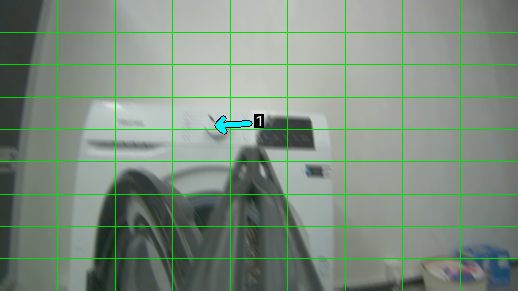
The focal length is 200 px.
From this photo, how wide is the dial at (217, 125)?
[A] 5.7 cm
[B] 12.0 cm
[A] 5.7 cm
